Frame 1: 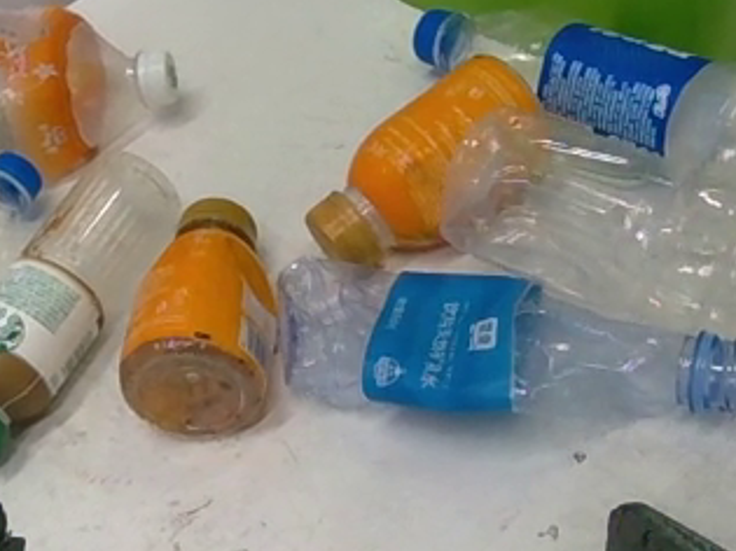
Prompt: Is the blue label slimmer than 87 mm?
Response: Yes

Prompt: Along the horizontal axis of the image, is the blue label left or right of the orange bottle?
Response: right

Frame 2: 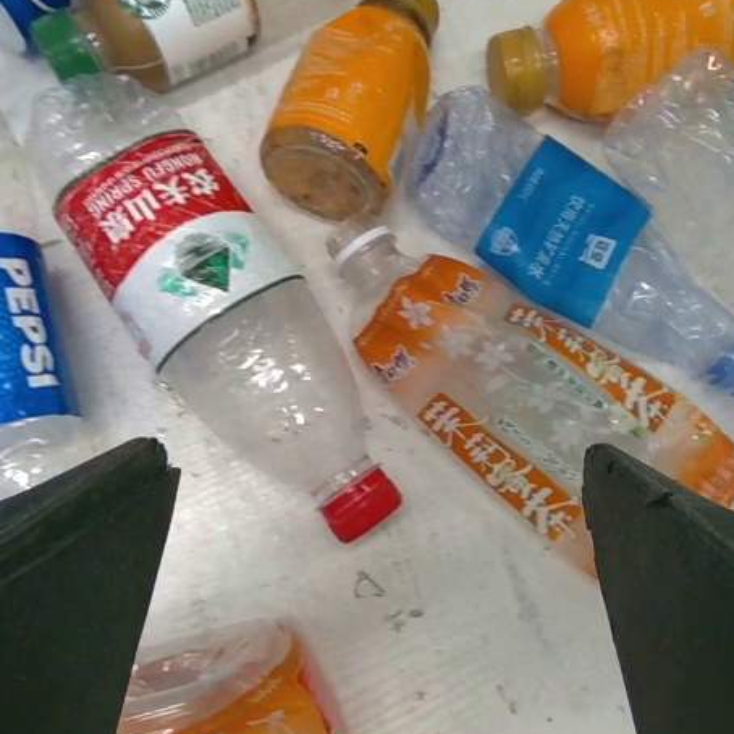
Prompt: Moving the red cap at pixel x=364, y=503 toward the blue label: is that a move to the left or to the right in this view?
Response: right

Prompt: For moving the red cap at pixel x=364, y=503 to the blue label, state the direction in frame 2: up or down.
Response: up

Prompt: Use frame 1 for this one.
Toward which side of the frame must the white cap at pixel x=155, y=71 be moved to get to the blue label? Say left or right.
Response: right

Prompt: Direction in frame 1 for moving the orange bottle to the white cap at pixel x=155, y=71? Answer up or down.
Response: up

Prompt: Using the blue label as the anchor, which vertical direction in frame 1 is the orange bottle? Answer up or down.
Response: down

